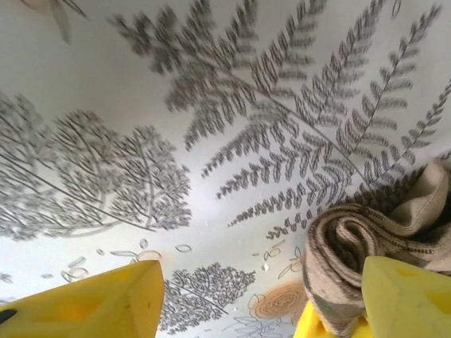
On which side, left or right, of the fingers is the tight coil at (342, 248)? right
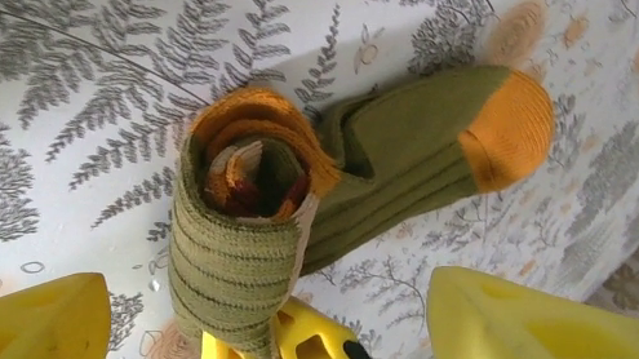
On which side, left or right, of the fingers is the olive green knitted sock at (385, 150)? right
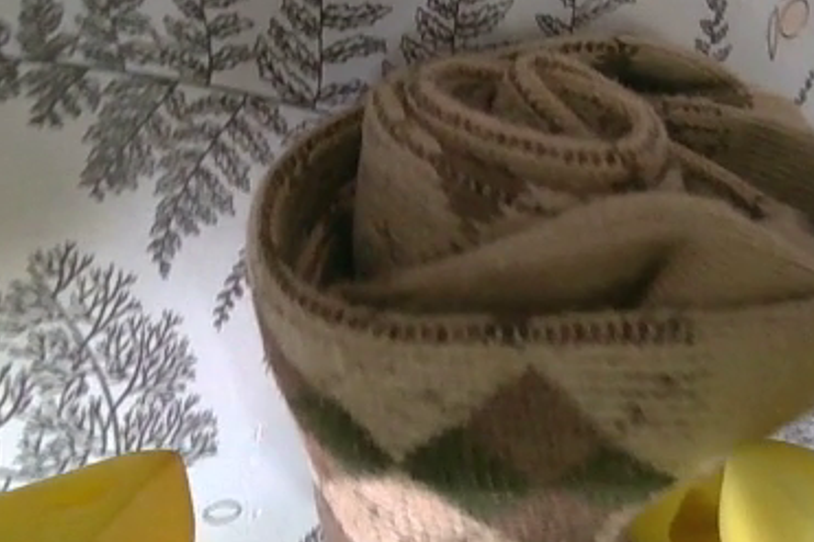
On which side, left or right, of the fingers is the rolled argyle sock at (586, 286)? right
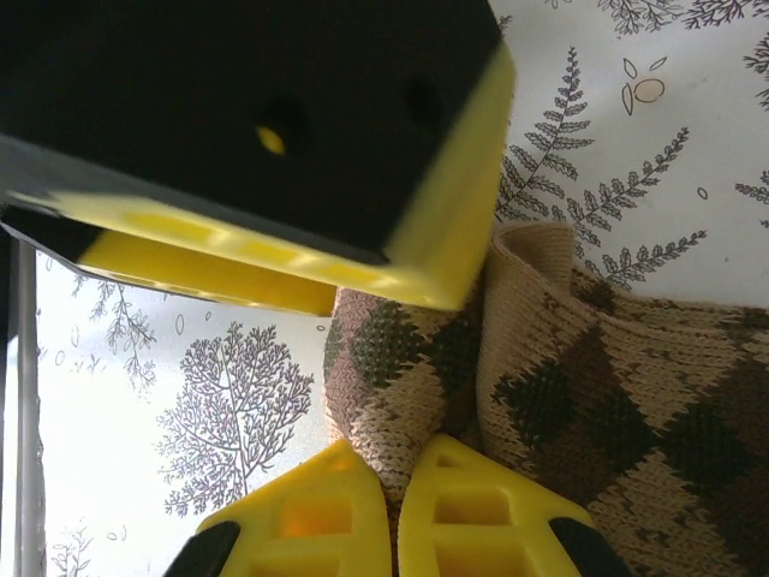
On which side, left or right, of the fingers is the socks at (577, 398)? right
